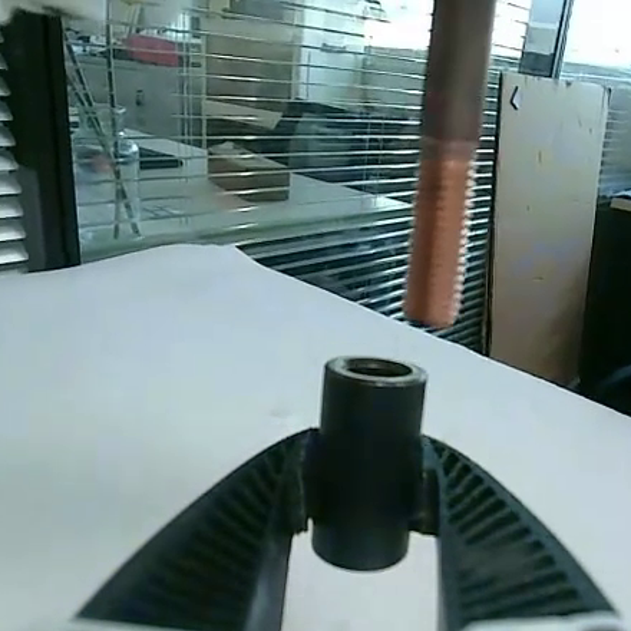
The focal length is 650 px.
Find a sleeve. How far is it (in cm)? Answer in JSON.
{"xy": [370, 459], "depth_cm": 12.2}
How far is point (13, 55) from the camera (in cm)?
59.2
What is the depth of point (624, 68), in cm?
183.6
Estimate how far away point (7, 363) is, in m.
0.45
